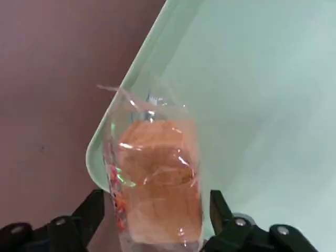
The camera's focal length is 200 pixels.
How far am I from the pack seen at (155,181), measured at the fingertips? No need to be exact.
3 centimetres
